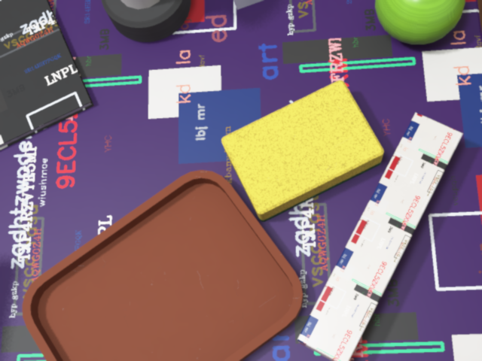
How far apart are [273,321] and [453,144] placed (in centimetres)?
19.8

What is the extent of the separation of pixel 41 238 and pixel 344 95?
28.2 centimetres

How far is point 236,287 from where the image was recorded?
57.7 cm

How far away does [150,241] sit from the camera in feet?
1.953

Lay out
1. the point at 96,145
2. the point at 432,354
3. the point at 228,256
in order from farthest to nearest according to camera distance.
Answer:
the point at 96,145
the point at 228,256
the point at 432,354

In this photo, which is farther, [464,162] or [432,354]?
[464,162]

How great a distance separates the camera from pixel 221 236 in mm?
590

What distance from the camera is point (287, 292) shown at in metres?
0.571

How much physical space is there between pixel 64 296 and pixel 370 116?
0.974ft

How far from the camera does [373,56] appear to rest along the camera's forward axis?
2.045ft

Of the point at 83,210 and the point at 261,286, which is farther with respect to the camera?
the point at 83,210

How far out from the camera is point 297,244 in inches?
23.01

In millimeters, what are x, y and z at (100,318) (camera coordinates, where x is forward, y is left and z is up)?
(582, 114, -112)

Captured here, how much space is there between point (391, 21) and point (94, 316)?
1.119 ft

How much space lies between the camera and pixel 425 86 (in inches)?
24.04

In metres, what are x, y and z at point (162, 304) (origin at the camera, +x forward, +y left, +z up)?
(0.580, 0.064, -0.101)

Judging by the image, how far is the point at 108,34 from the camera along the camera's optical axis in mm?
658

